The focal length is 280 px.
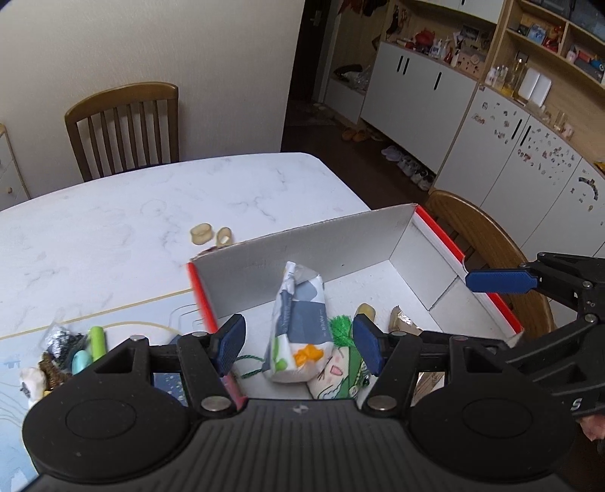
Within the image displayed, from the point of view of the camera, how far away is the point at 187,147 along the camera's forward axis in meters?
1.131

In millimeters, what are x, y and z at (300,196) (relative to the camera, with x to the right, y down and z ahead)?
(2, -97, 484)

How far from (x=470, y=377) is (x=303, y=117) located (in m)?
2.831

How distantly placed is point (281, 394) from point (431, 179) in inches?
83.79

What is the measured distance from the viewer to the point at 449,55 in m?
1.603

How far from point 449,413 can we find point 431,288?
325mm

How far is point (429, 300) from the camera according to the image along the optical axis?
35.2 centimetres

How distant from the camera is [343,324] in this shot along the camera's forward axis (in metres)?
0.322

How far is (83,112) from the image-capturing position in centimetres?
69.4

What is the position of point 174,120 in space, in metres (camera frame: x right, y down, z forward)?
(-0.472, -0.501, 0.915)

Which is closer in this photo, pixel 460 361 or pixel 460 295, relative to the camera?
pixel 460 361

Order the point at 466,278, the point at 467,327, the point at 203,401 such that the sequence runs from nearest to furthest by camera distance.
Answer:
the point at 203,401, the point at 466,278, the point at 467,327

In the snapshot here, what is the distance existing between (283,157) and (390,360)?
0.535m

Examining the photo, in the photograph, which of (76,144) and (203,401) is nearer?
(203,401)

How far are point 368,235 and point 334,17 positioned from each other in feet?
9.521

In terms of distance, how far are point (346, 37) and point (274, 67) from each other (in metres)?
1.903

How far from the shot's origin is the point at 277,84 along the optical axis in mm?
1113

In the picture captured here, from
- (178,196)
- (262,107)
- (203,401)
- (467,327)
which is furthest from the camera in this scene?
(262,107)

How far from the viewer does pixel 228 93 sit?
3.412ft

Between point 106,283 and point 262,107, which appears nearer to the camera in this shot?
point 106,283

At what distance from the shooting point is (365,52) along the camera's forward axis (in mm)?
2255

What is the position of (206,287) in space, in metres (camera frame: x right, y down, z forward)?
(-0.087, 0.033, 0.255)

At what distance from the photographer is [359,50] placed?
229.8 centimetres
